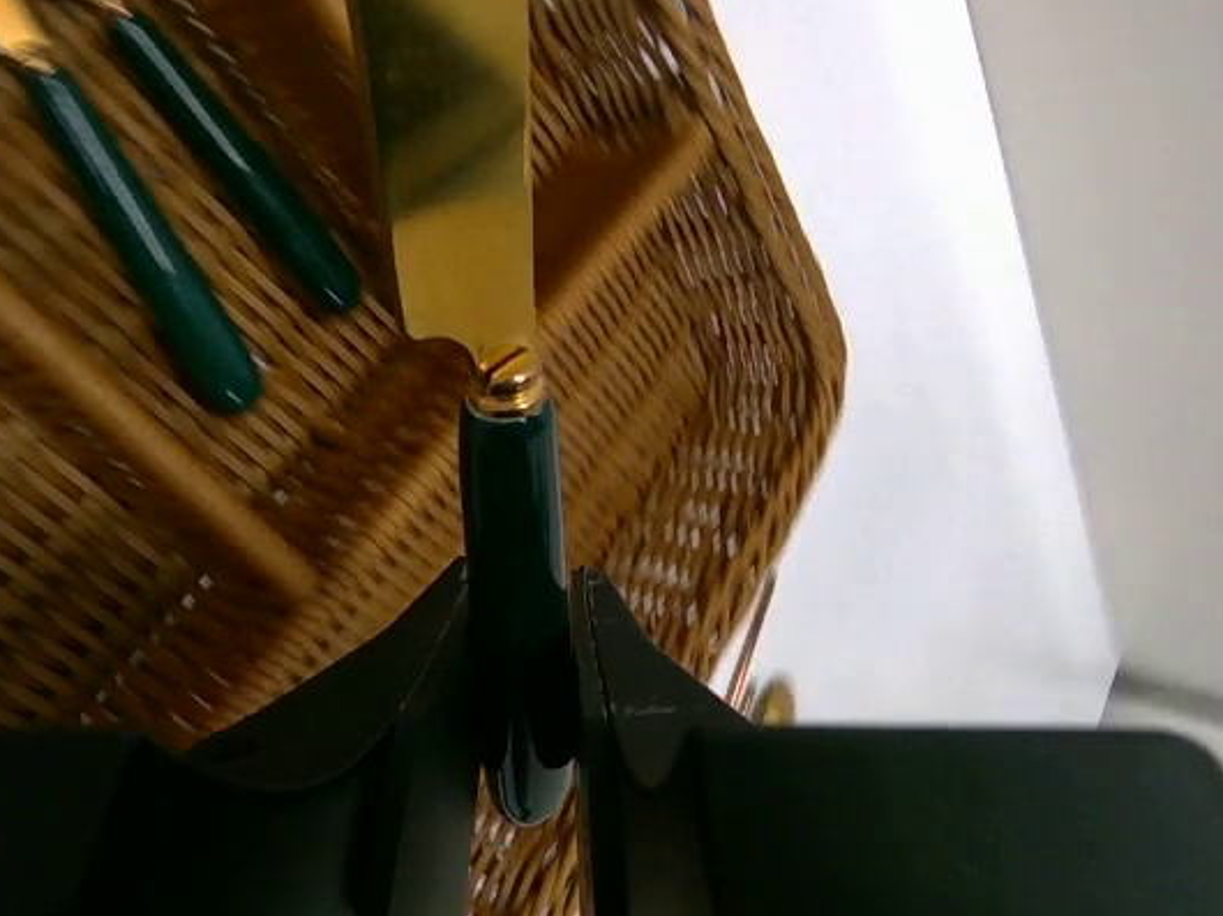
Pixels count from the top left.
Prompt: width of the teal handle at (199, 335)? Measure in millimeters. Roughly is fine. Reply in plain English.
Response: About 13 mm across.

Prompt: Between the brown wicker tray at (61, 543) and the teal handle at (199, 335), what's the distance? Measure in millimeters. Roughly is fine. Reply in plain English.
Response: Roughly 55 mm in a straight line.

Prompt: What depth does the camera see the teal handle at (199, 335) at? Measure in millimeters. Roughly is fine. Reply in plain English.
Response: I'd estimate 205 mm.

Prompt: Please report the distance between the lens and the brown wicker tray. Measure in millimeters. Roughly is fine. Reply in plain English.
Response: Somewhere near 199 mm.

